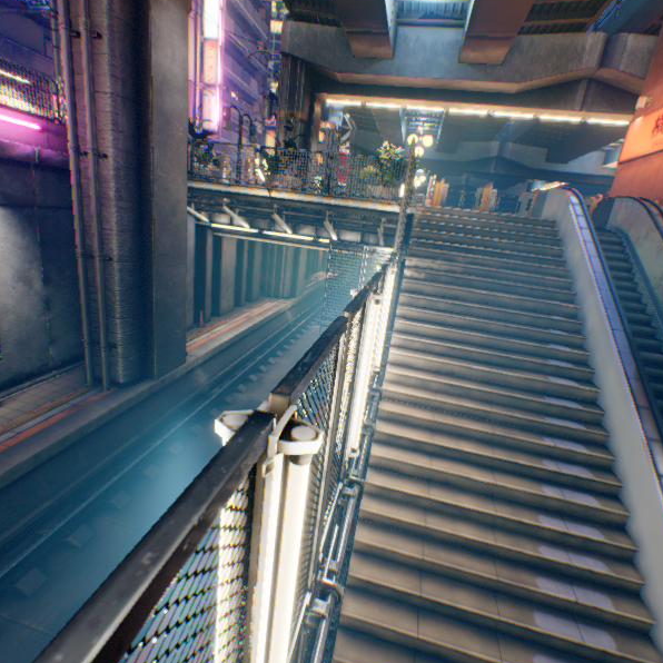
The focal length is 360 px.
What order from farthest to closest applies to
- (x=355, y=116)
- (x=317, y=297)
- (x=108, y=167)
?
(x=355, y=116) > (x=317, y=297) > (x=108, y=167)

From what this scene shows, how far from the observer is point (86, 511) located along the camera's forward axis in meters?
7.77

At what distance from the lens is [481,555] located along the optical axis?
209 inches

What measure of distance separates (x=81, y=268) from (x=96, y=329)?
6.07 ft

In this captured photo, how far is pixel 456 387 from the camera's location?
690 cm

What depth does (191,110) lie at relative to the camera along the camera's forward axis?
30398 mm

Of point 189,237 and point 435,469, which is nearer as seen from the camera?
point 435,469

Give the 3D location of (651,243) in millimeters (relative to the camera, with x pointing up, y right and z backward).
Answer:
(2239, 8066, -8787)

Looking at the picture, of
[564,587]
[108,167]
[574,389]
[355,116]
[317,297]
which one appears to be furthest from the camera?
[355,116]

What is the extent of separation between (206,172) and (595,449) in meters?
13.6

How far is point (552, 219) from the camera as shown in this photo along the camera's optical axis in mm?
10328

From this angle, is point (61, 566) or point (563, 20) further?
point (563, 20)

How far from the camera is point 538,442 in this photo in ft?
20.1

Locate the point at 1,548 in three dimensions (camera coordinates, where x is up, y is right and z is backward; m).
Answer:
(-4.15, -6.31, -7.04)

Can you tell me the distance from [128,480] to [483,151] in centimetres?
4200

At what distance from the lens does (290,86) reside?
20.1 meters

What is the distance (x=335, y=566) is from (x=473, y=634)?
301 centimetres

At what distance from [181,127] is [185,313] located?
564 centimetres

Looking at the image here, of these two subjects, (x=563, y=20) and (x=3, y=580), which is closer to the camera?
(x=3, y=580)

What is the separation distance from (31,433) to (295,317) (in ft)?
52.7

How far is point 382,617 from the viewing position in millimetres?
4802

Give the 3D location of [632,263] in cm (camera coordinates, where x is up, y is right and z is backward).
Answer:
(183, 803, -932)

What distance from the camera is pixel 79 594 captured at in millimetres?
6367
